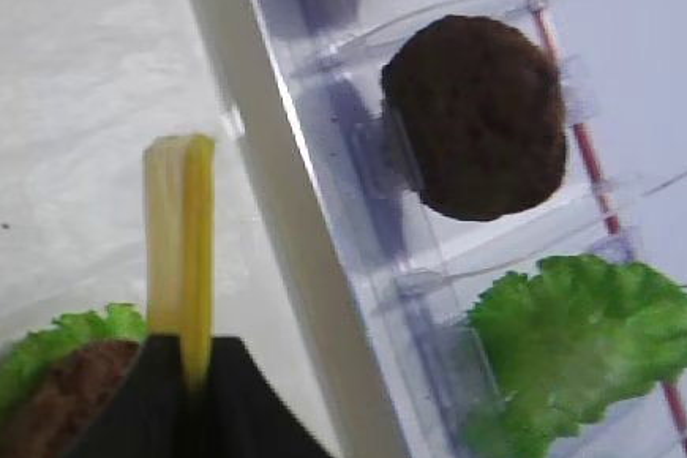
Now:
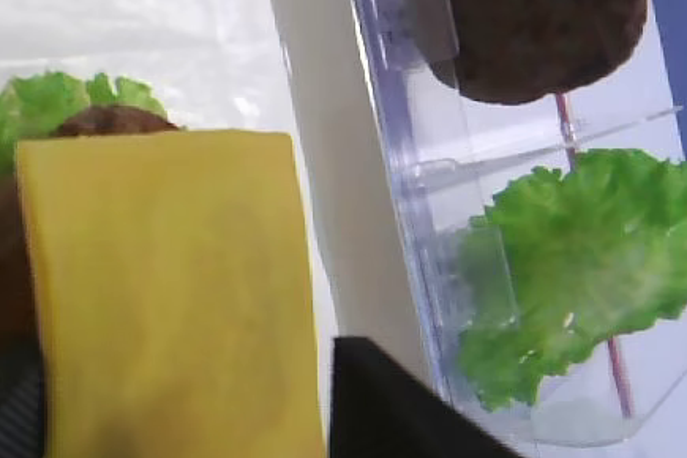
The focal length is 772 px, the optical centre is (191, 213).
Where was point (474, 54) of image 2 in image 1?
[441, 183]
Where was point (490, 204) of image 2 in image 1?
[478, 301]
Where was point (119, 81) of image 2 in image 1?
[109, 306]
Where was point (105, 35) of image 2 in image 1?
[110, 254]
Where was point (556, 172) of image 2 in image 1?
[524, 276]
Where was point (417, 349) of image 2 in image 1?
[401, 445]
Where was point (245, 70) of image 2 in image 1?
[232, 243]
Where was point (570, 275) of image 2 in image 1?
[549, 363]
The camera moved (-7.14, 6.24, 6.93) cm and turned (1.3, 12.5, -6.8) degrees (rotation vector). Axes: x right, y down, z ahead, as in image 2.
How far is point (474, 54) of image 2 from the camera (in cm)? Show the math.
Match in image 1: (441, 183)
Lens distortion: small
With the camera's turn undone = (441, 183) rotated by (-1.3, -12.5, 6.8) degrees = (266, 220)
Shift in x = 266 - 474 = -208 px
Pixels from centre = 266 - 191 = 75 px
Depth = (focal length × move right - pixels from centre × move ahead) / shift = (772 × (-7.14) - 75 × 6.93) / (-208) = (-5512.08 - 519.75) / (-208) = -6031.83 / (-208) = 29.0 cm
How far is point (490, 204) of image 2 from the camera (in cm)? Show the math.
Match in image 1: (478, 301)
Lens distortion: small
With the camera's turn undone = (478, 301) rotated by (-1.3, -12.5, 6.8) degrees = (286, 336)
Shift in x = 286 - 490 = -204 px
Pixels from centre = 286 - 191 = 95 px
Depth = (focal length × move right - pixels from centre × move ahead) / shift = (772 × (-7.14) - 95 × 6.93) / (-204) = (-5512.08 - 658.35) / (-204) = -6170.43 / (-204) = 30.2 cm
